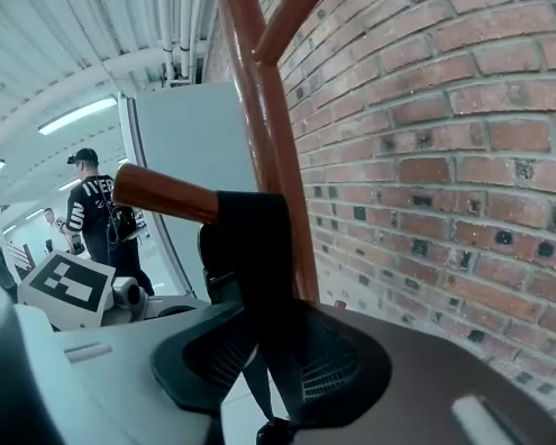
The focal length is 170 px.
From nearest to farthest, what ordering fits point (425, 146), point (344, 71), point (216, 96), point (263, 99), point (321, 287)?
point (263, 99)
point (425, 146)
point (344, 71)
point (216, 96)
point (321, 287)

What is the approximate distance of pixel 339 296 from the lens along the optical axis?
0.689 meters

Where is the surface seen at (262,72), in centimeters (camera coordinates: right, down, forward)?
(-1.1, -10.5, 9.6)

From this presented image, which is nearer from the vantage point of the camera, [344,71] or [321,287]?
[344,71]

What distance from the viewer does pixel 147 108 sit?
18.03 inches

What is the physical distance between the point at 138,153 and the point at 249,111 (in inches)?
25.04

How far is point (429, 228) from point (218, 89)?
0.830 meters

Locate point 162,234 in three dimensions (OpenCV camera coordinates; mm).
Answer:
(-442, 44, 575)

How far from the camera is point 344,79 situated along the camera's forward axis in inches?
13.28

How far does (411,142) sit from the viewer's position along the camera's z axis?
0.886 feet

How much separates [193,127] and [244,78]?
0.597m

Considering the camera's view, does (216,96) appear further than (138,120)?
Yes

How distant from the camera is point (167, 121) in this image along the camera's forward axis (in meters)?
0.504

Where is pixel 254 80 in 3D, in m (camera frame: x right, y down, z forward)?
(-0.016, -0.098, 0.096)

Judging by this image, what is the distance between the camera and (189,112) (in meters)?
0.532

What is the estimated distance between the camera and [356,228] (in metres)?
0.494

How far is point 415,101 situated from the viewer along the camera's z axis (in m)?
0.228

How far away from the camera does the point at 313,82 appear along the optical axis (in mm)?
423

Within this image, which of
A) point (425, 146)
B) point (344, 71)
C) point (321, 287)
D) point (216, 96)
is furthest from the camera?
point (321, 287)

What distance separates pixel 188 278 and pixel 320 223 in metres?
0.588

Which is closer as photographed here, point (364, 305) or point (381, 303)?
point (381, 303)

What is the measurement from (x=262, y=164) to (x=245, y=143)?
2.065ft

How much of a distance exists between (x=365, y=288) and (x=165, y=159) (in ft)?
2.776
